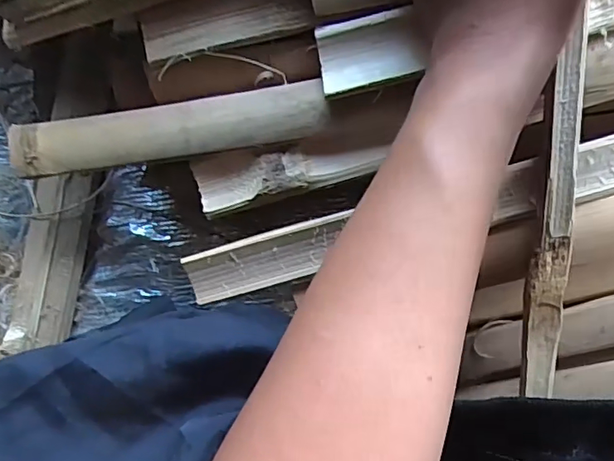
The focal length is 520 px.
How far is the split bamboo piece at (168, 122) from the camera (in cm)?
29.2
